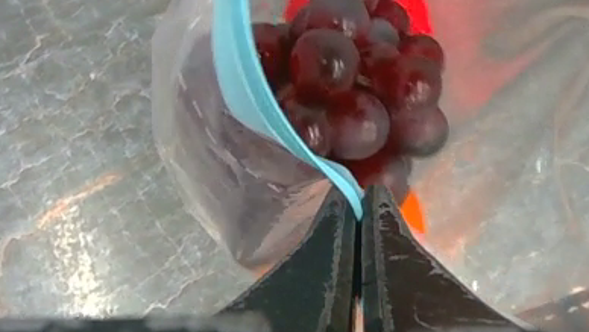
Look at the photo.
- the point at 574,203 vs the point at 31,232 farther: the point at 574,203
- the point at 82,226 → the point at 114,188 length: 2.9 cm
- depth reading for the point at 114,188: 42.4 cm
- measured depth of the point at 163,278: 42.7 cm
- depth to the point at 22,255: 41.4 cm
